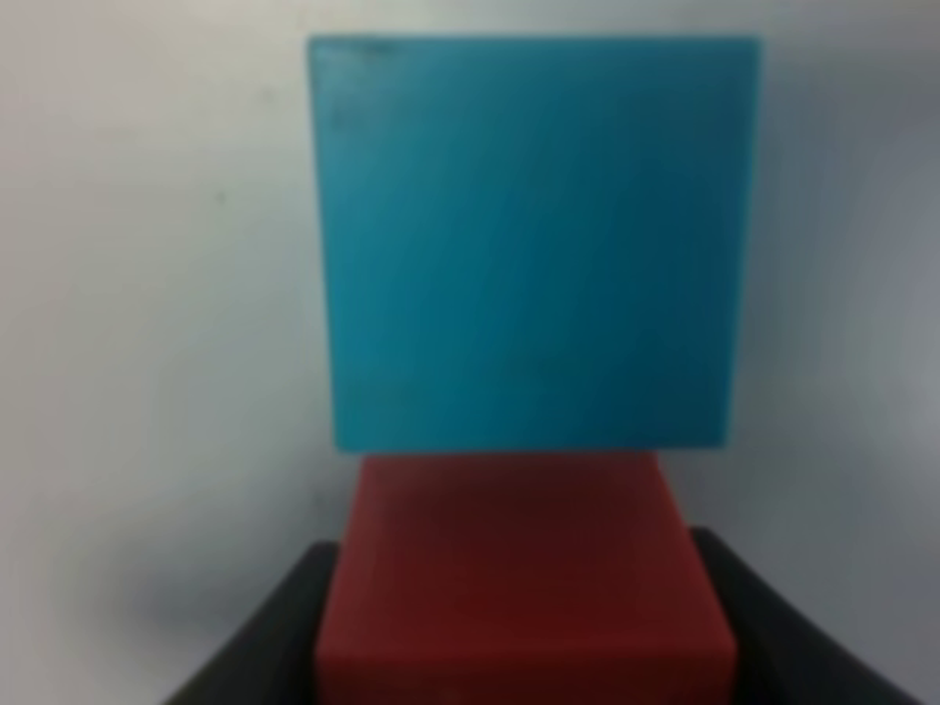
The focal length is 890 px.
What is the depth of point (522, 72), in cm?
8.1
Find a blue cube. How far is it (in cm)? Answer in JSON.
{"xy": [532, 243], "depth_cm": 8.6}
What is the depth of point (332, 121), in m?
0.08
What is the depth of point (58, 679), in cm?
14.8
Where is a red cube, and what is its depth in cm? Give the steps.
Location: (522, 566)
Opposite edges: (332, 578), (708, 578)
Span in the image = 708 − 332 = 376 px
Physical span ≈ 4.1 cm
Distance from the camera = focal length × physical span / span in the image = 890 × 4.1 / 376 = 9.7 cm
